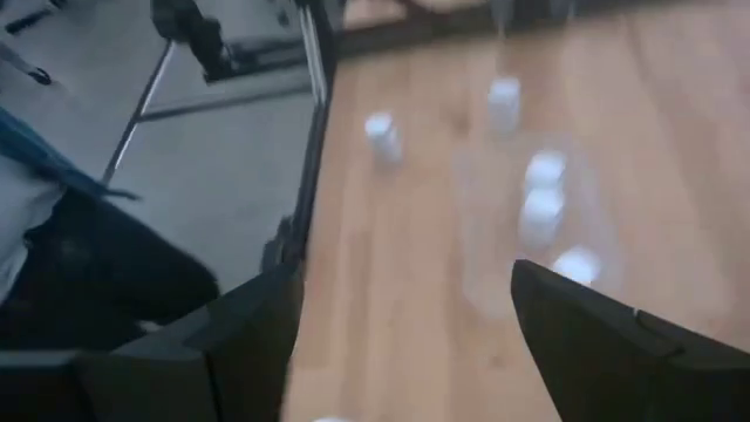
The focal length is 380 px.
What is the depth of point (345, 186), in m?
0.575
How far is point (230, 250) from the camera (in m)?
1.545
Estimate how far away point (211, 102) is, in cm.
203.9
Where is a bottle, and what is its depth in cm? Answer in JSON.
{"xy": [383, 140], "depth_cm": 52.4}
